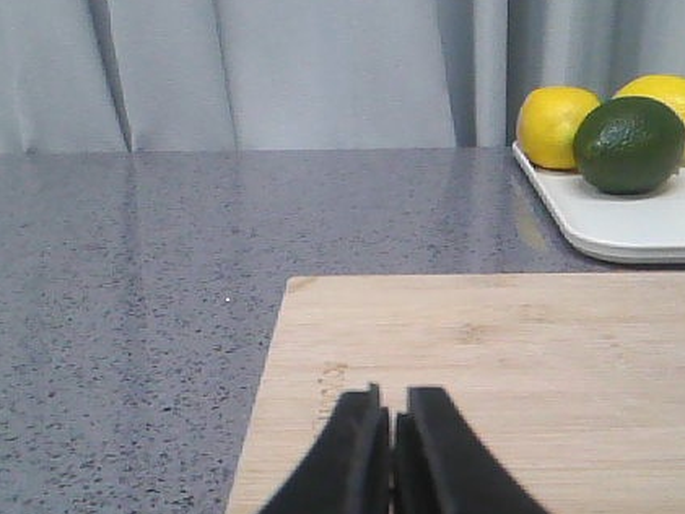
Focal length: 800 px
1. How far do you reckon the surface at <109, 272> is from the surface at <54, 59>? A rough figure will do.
295 mm
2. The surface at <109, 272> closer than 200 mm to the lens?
no
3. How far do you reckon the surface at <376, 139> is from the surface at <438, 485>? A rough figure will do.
616 mm
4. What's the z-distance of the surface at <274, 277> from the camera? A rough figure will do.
427 mm
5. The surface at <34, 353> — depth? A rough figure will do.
354 mm
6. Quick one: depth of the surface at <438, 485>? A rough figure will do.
87 mm
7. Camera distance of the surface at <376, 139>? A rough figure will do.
689 mm
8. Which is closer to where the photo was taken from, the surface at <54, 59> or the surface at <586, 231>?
the surface at <586, 231>
